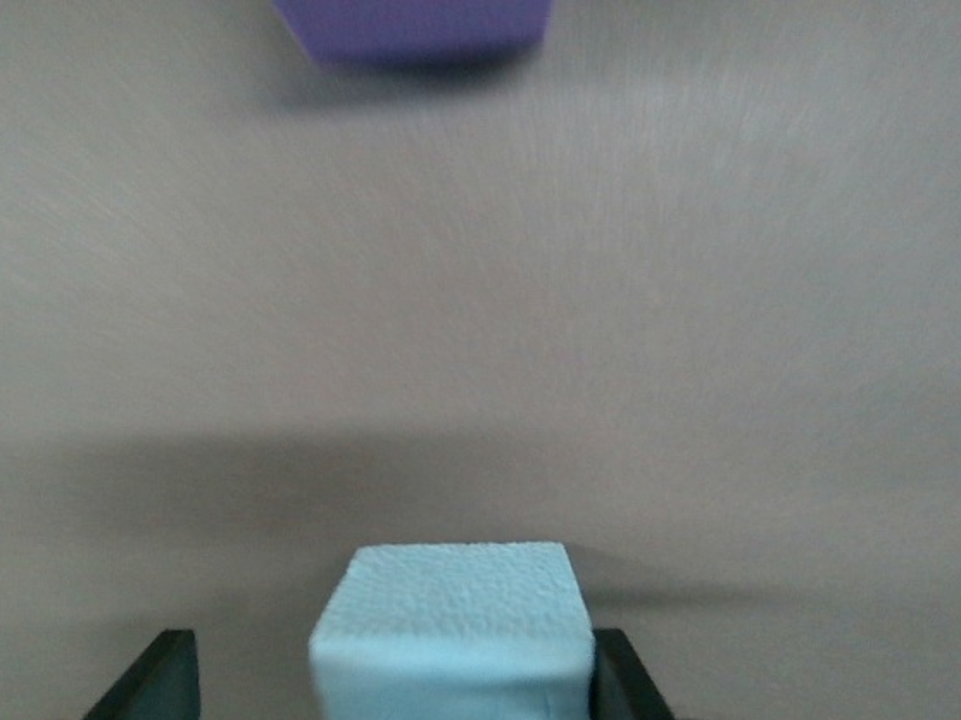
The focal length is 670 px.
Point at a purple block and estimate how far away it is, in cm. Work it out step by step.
Position in the image: (337, 30)
Endpoints: (294, 31), (544, 31)
Span in pixels = 544 − 294 = 250 px
Actual span ≈ 6.2 cm
Depth = focal length × actual span / span in pixels = 670 × 6.2 / 250 = 16.6 cm
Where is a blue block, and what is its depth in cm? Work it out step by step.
Position in the image: (451, 648)
Endpoints: (316, 685), (587, 685)
Span in pixels = 587 − 316 = 271 px
Actual span ≈ 5.7 cm
Depth = focal length × actual span / span in pixels = 670 × 5.7 / 271 = 14.1 cm
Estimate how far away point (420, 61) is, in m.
0.179
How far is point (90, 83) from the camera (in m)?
0.187
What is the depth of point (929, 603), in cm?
19.3
